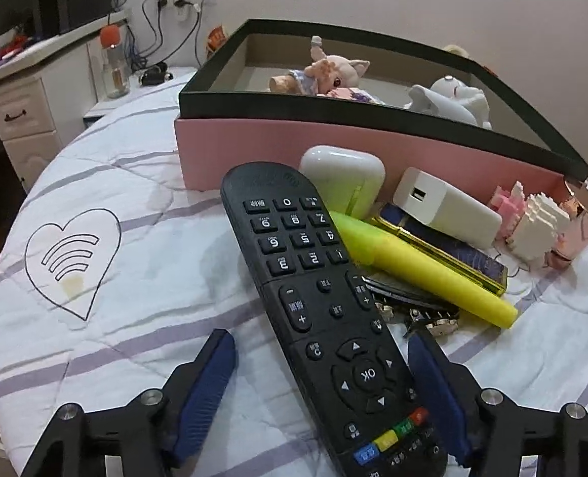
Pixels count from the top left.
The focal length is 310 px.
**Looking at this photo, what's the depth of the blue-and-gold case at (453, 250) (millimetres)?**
Its depth is about 140 millimetres.

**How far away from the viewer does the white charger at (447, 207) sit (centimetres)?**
Approximately 13.2 centimetres.

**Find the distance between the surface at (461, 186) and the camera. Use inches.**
I'd estimate 6.7 inches.

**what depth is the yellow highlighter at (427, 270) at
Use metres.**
That's 0.124 metres.

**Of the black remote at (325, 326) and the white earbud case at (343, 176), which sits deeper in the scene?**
The more distant is the white earbud case.

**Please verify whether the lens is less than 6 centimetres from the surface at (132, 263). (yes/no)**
no

